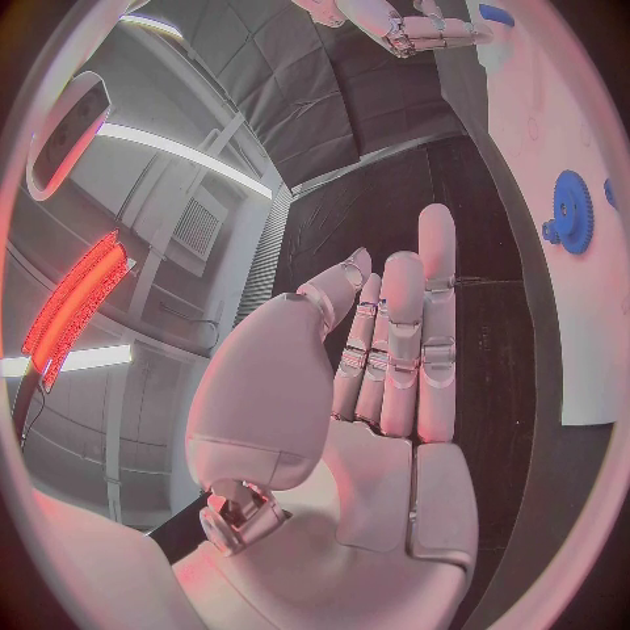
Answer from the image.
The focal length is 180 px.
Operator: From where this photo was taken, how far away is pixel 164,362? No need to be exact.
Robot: Pixel 164,362 sits about 128 centimetres away.
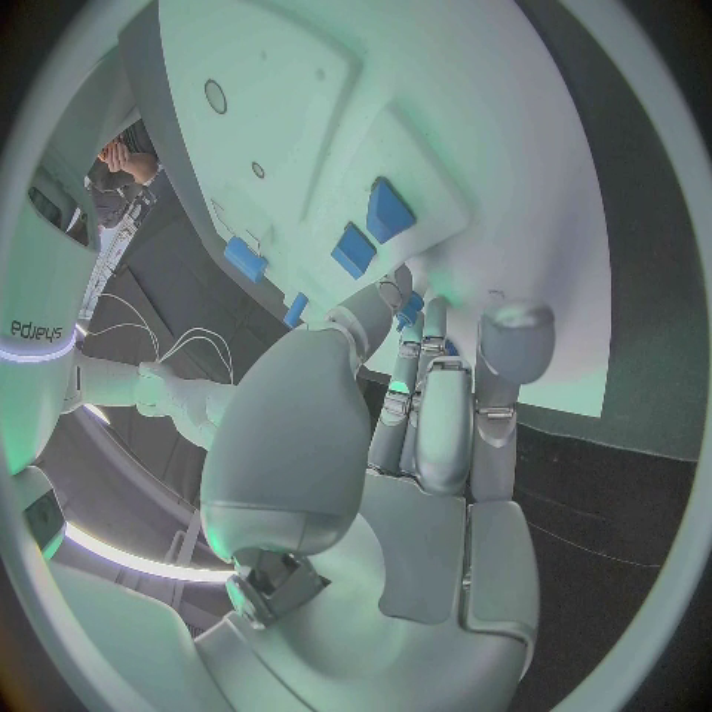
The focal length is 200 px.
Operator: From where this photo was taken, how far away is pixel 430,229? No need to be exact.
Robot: Pixel 430,229 sits about 9 centimetres away.
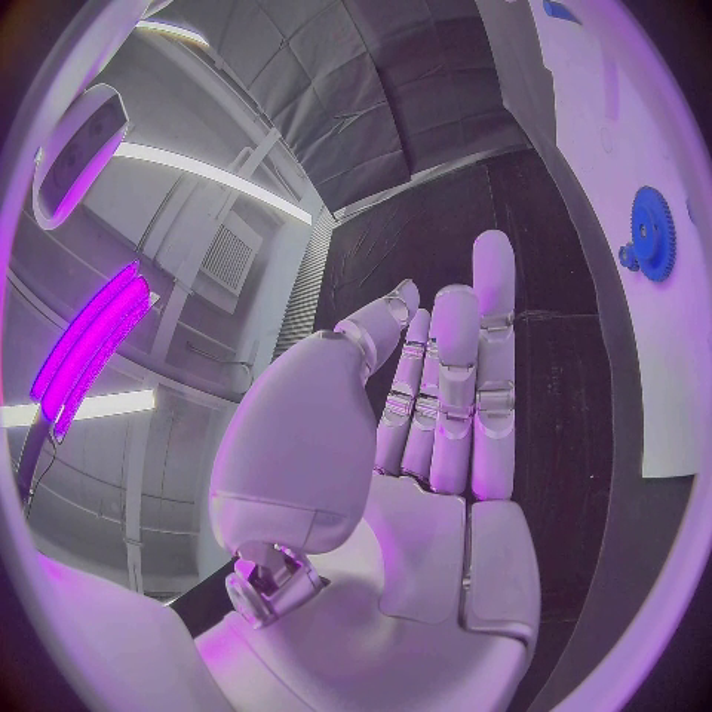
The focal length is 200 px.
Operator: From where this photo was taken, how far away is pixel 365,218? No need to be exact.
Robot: Pixel 365,218 sits about 117 centimetres away.
